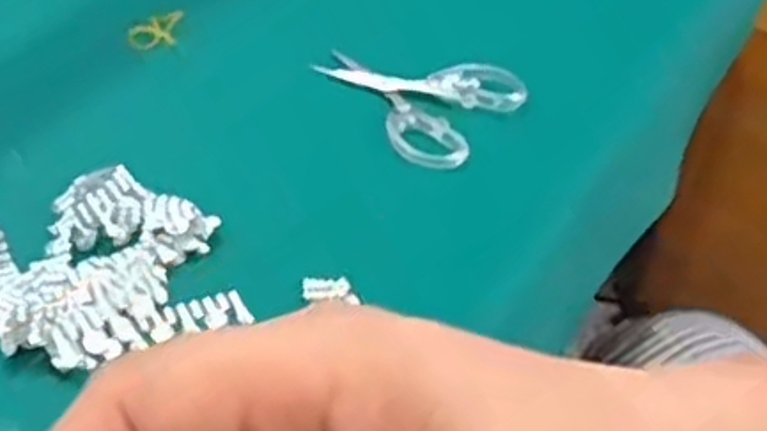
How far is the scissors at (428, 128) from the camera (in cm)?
59.0
